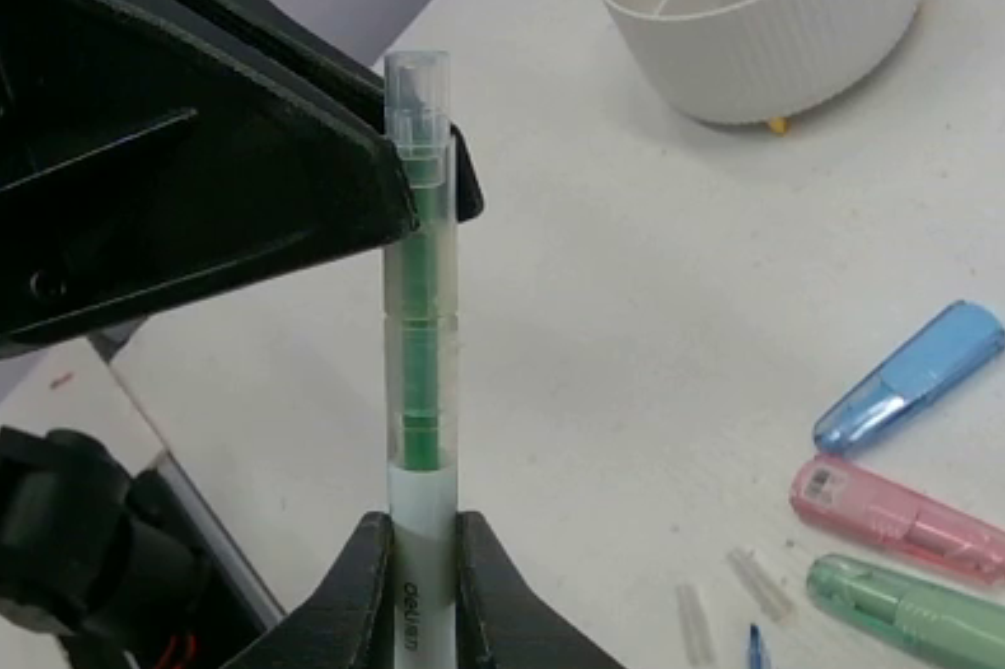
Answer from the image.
> Estimate the blue clip at (965, 331)'s real width, not how big it looks in the image. Reply in plain English.
That'd be about 2.5 centimetres.
> real length of the blue clip at (965, 331)? Reply in plain English.
I'd put the blue clip at (965, 331) at 8.4 centimetres.
> Along the viewing direction, how far away is the green pen at (993, 647)? Reply in plain English.
I'd estimate 34.1 centimetres.
